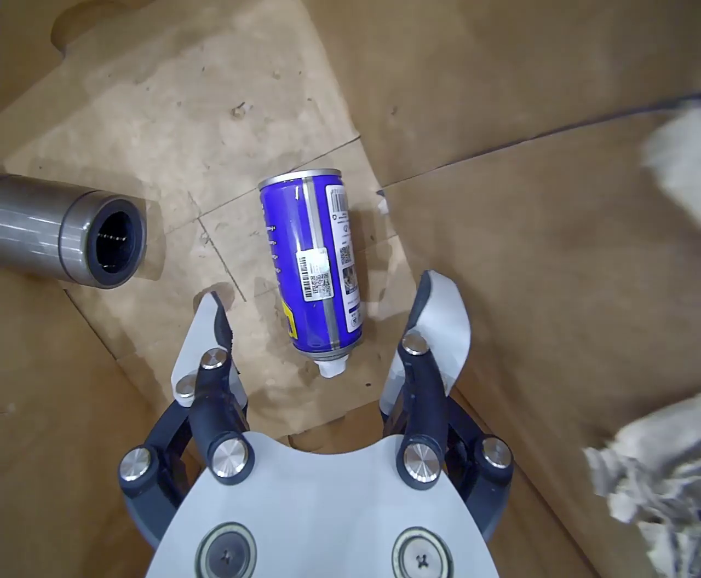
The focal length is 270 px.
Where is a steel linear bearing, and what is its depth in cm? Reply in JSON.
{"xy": [71, 237], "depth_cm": 11.8}
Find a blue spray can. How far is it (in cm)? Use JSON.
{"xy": [314, 264], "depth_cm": 11.7}
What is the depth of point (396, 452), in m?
0.061
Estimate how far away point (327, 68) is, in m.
0.139
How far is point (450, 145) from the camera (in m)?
0.074
